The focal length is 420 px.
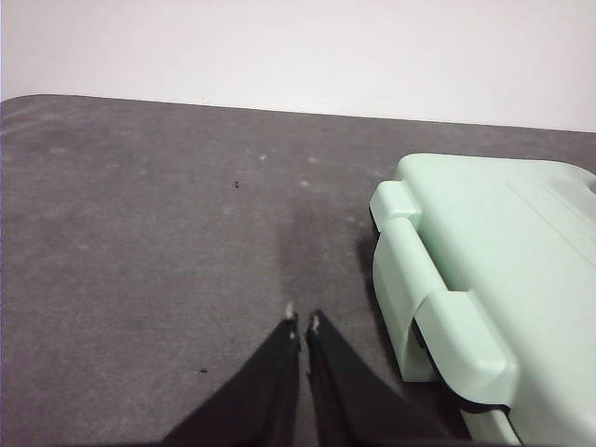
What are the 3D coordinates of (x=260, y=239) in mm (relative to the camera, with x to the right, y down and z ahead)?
(-40, 14, 375)

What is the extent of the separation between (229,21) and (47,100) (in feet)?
0.974

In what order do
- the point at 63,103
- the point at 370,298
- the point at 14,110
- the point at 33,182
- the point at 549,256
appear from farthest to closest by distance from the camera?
the point at 63,103
the point at 14,110
the point at 33,182
the point at 370,298
the point at 549,256

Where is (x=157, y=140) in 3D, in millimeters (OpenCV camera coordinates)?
(-189, -108, 544)

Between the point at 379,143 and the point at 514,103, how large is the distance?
0.967 ft

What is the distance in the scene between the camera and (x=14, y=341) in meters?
0.258

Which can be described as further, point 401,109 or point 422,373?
point 401,109

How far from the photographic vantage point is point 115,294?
300mm

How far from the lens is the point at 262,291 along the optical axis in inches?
12.51

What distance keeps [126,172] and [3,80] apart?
0.357 meters

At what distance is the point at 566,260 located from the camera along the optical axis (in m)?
0.229

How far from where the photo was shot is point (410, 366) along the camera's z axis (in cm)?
24.8

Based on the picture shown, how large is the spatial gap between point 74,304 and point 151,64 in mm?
472

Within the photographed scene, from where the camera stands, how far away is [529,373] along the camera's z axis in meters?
0.170

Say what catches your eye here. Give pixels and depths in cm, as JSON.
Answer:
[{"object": "grey mat", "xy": [158, 242], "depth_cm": 35.6}]

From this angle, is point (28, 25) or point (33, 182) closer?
point (33, 182)

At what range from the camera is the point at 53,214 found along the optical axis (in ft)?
1.235

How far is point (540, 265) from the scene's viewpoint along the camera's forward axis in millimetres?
222
